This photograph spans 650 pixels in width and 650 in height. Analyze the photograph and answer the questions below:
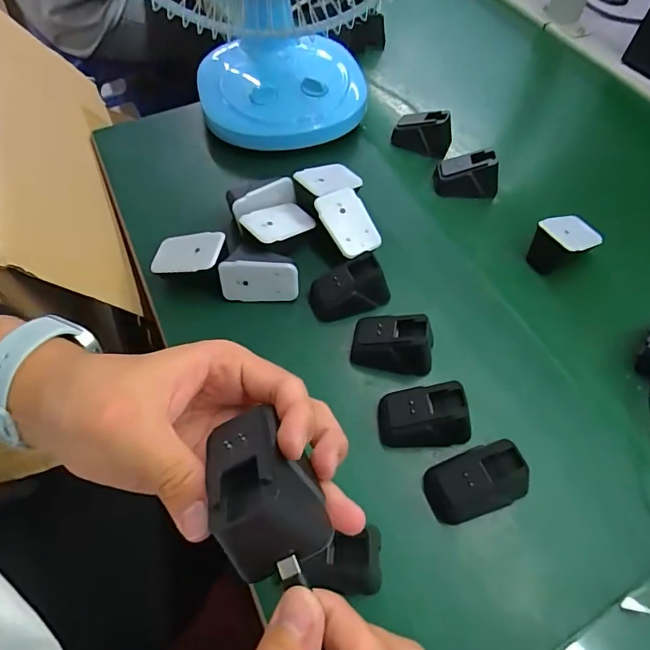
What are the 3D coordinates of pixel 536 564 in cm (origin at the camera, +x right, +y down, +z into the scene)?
(14.6, 16.6, 32.4)

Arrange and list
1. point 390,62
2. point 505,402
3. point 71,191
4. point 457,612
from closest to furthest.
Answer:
point 457,612 → point 505,402 → point 71,191 → point 390,62

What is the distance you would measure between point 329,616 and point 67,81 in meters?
0.741

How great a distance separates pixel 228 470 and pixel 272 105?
45.1 centimetres

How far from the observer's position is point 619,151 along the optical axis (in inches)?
31.19

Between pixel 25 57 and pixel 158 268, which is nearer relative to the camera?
pixel 158 268

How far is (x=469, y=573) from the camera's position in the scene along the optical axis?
1.058 feet

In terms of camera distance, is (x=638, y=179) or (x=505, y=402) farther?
(x=638, y=179)

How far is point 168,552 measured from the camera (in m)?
0.488

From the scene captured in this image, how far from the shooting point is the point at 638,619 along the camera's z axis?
0.989ft

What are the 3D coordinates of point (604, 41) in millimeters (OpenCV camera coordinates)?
(415, -421, 692)

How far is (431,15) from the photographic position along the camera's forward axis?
0.837 m

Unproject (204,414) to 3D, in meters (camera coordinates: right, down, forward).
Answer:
(-0.062, 0.046, 0.241)

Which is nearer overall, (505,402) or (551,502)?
(551,502)

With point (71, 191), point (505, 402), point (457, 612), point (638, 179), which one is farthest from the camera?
point (638, 179)

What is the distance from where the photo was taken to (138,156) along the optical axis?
1.902 feet

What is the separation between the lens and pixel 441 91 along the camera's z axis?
2.985 feet

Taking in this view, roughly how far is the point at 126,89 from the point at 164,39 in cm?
49.5

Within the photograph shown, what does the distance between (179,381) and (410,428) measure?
19.2 centimetres

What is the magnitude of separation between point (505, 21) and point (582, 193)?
335mm

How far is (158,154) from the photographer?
574 millimetres

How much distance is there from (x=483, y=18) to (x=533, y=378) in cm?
71.8

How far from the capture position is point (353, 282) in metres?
0.411
